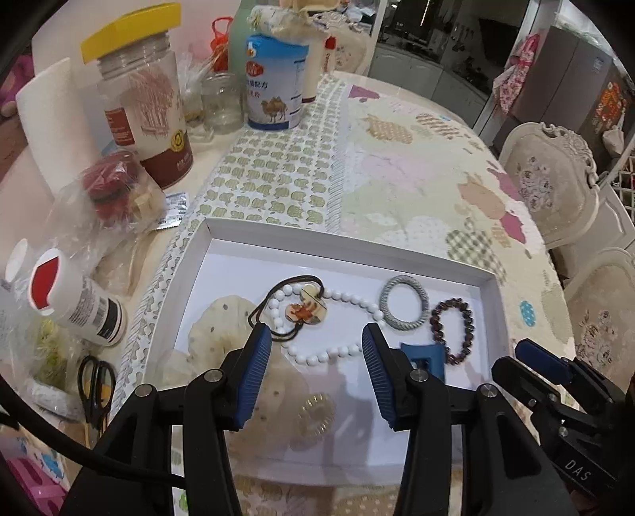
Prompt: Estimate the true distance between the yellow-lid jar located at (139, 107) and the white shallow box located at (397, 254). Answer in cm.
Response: 33.2 centimeters

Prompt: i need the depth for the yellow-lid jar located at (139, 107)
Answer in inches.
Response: 6.8 inches

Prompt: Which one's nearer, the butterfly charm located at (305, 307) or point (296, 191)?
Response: The butterfly charm located at (305, 307)

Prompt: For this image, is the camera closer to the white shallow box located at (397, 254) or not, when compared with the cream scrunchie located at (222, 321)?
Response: No

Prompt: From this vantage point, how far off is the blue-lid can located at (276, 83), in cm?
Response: 29.5 centimeters

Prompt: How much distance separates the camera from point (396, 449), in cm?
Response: 16.3 centimeters

